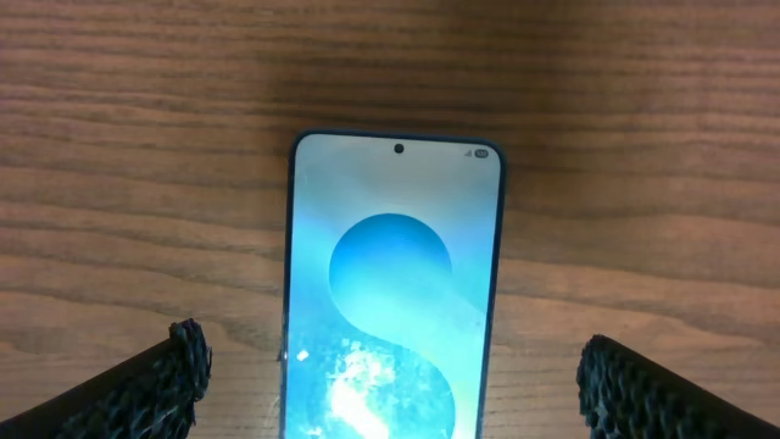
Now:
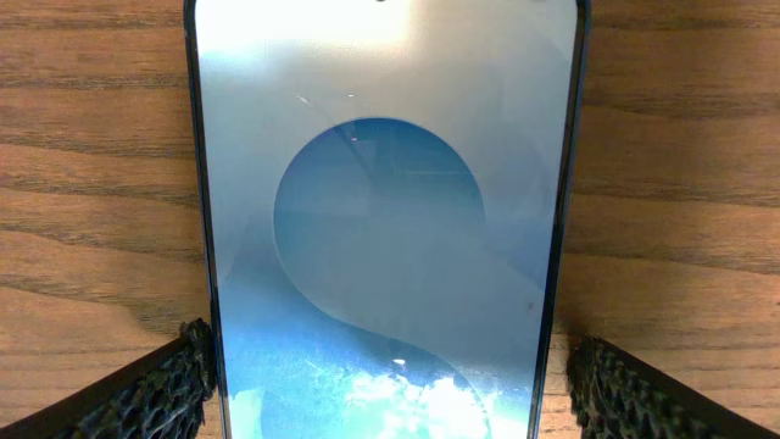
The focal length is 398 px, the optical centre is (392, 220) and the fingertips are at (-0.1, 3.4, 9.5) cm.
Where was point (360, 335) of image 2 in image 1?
[376, 341]
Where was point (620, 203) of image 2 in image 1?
[530, 265]
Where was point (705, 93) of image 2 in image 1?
[573, 205]
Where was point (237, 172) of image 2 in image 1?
[309, 238]
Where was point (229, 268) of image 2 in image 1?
[298, 298]
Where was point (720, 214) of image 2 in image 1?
[588, 272]
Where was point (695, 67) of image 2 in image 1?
[567, 191]
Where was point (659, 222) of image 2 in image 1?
[554, 277]
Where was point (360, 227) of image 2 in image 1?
[380, 275]
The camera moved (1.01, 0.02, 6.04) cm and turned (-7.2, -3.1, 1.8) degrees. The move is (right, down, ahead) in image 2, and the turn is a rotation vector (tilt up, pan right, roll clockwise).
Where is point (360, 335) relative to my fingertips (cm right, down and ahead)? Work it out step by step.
In image 1: (376, 341)
Lens distortion: small
With the camera's turn undone = (376, 341) rotated by (7.2, 3.1, -1.8) degrees = (401, 288)
Disparity in y = 288 - 335 = -47 px
Pixels from centre = 288 - 220 = 68 px
Depth = (focal length * move down - pixels from centre * move ahead) / disparity = (398 * 0.02 - 68 * 6.04) / (-47) = (7.96 - 410.72) / (-47) = -402.76 / (-47) = 8.6 cm
Right of the camera = (x - centre x) * depth / focal length = (360 - 392) * 8.6 / 398 = -0.7 cm
Down from the camera = (y - centre y) * depth / focal length = (335 - 220) * 8.6 / 398 = 2.5 cm
Offset = (right, down, depth) - fingertips = (-0.7, 2.5, 8.6) - (-0.1, 3.4, 9.5) = (-0.6, -0.9, -0.9) cm
Between the fingers? maybe
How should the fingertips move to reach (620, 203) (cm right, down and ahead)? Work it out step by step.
In image 1: (530, 265)
Lens distortion: small
With the camera's turn undone = (530, 265) rotated by (7.2, 3.1, -1.8) degrees = (554, 210)
Disparity in x = 554 - 620 = -66 px
Pixels from centre = 554 - 392 = 162 px
Depth = (focal length * move right - pixels from centre * move ahead) / disparity = (398 * 1.01 - 162 * 6.04) / (-66) = (401.98 - 978.48) / (-66) = -576.5 / (-66) = 8.7 cm
Right of the camera = (x - centre x) * depth / focal length = (620 - 392) * 8.7 / 398 = 5.0 cm
Down from the camera = (y - centre y) * depth / focal length = (203 - 220) * 8.7 / 398 = -0.4 cm
Offset = (right, down, depth) - fingertips = (5.0, -0.4, 8.7) - (-0.1, 3.4, 9.5) = (5.1, -3.8, -0.8) cm
Between the fingers? no
